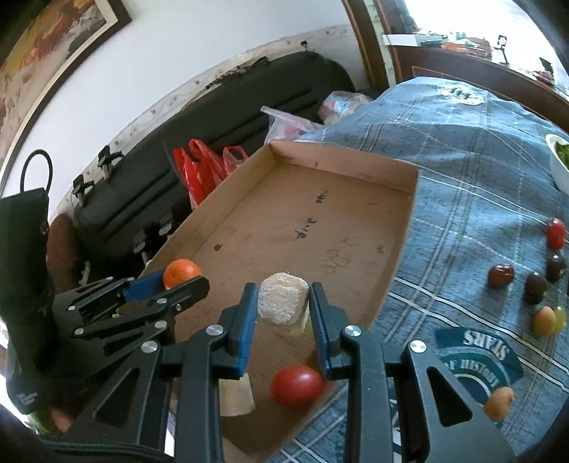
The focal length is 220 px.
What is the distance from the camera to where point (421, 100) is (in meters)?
0.323

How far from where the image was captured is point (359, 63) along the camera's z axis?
1.056m

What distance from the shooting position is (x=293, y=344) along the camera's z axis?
0.511ft

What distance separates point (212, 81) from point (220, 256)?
1183mm

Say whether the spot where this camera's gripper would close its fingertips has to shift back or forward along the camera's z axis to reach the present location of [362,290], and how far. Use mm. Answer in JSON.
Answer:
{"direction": "forward", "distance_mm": 37}

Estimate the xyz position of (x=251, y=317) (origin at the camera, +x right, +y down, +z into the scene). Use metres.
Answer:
(-0.013, 0.036, 0.092)

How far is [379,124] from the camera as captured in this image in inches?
10.76

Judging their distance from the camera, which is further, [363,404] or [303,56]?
[303,56]

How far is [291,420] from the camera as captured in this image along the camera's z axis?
0.116 meters

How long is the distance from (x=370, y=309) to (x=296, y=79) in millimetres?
1132

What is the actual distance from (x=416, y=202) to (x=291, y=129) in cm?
70.7

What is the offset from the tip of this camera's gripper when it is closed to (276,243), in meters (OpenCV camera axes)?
(-0.006, -0.028, 0.093)

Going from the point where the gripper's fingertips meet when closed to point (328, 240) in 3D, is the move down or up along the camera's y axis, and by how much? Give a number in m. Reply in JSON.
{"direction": "up", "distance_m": 0.031}

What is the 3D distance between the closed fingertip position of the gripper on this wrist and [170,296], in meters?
0.076

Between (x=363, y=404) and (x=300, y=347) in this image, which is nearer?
(x=363, y=404)

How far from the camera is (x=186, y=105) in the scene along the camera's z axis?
3.118 ft

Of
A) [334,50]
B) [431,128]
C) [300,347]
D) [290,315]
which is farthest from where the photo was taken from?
[334,50]

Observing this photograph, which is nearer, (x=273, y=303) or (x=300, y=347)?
(x=273, y=303)

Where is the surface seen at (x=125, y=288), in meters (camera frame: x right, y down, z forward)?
(-0.128, 0.044, 0.143)

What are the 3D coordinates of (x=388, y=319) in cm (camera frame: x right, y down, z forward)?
(8.3, 6.5, 14.6)

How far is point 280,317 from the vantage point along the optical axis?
0.111 metres

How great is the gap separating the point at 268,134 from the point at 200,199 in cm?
41.0

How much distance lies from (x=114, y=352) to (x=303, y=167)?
0.935ft

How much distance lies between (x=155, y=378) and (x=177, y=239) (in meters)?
0.195

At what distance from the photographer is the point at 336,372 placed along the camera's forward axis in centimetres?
6.5

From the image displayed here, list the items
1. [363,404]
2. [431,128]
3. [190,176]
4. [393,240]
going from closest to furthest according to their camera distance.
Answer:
[363,404], [393,240], [431,128], [190,176]

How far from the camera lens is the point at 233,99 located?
0.898m
